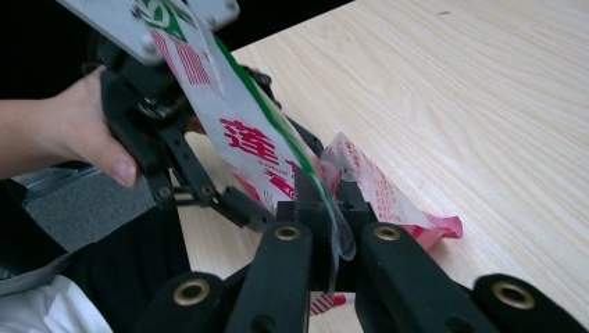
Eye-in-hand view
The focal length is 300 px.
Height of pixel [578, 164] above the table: 0cm
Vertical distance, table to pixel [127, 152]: 11cm
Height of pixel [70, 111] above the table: 12cm
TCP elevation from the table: 13cm
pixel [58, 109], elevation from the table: 12cm
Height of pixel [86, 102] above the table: 12cm
